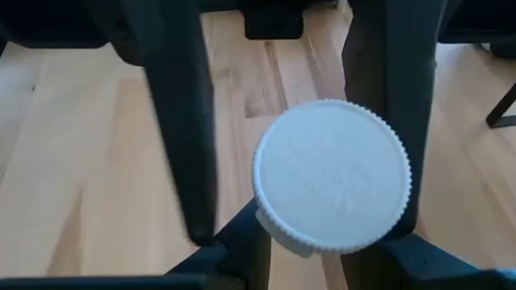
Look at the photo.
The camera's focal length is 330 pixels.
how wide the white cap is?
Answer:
Approx. 0.029 metres
